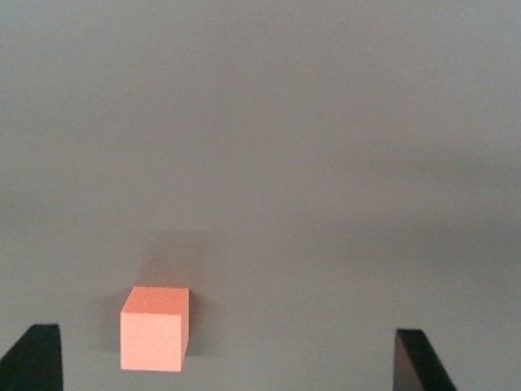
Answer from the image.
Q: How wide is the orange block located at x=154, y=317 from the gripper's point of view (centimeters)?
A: Around 6.6cm
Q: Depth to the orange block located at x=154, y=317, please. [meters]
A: Around 0.558m
